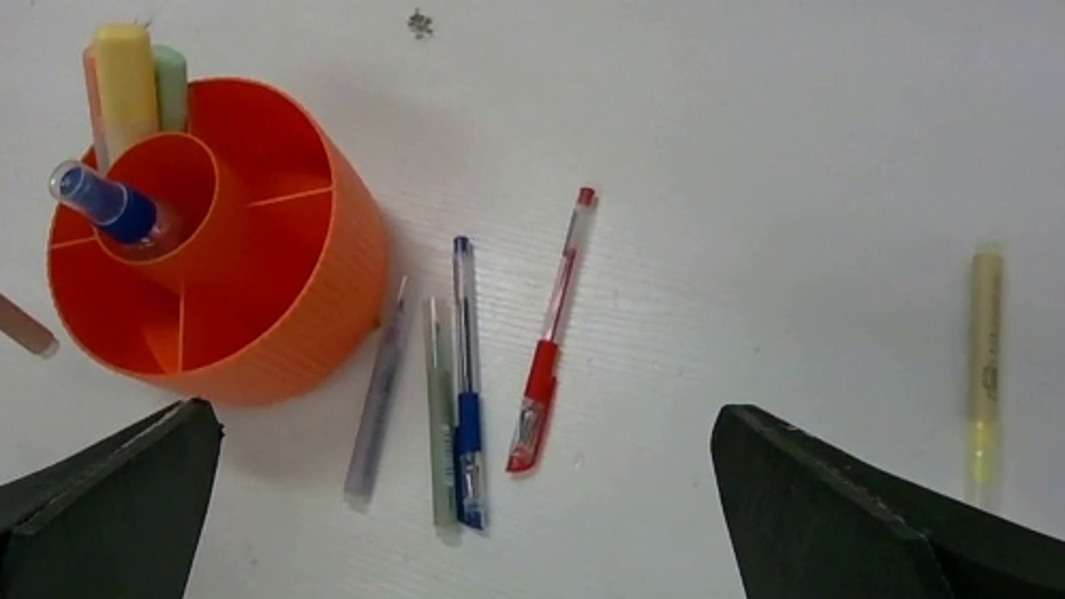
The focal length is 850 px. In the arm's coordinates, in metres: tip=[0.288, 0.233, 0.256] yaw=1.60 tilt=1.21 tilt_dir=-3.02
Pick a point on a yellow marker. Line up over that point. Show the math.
Yellow marker: pixel (120, 45)
Going straight down, the gripper lands at: (610, 533)
Error right in the picture ~ -0.178 m
Error up in the picture ~ 0.193 m
Picture right, in the arm's axes = (cos(yaw), sin(yaw)) = (cos(1.60), sin(1.60)) = (-0.029, 1.000)
Picture up, in the arm's axes = (-sin(yaw), cos(yaw)) = (-1.000, -0.029)
Move = error right * picture right + error up * picture up = -0.178 * (-0.029, 1.000) + 0.193 * (-1.000, -0.029) = (-0.188, -0.184) m
Goal = tip + move = (0.288, 0.233) + (-0.188, -0.184) = (0.100, 0.049) m
Distance to move = sqrt((-0.188)**2 + (-0.184)**2) = 0.263 m
Lined up before the move (within 0.02 m)? 0.263 >= 0.02, so no
